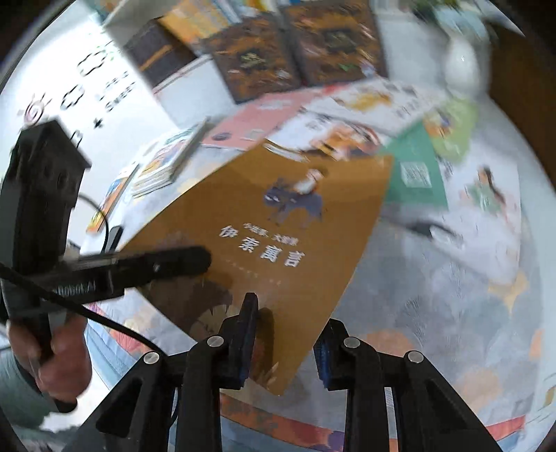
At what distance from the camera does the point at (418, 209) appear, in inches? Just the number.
7.1
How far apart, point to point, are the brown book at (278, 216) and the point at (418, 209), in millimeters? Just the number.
142
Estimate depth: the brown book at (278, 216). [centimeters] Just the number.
16.4
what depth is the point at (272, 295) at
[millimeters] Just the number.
122
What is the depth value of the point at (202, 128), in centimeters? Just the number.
46.3
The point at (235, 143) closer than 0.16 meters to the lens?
No
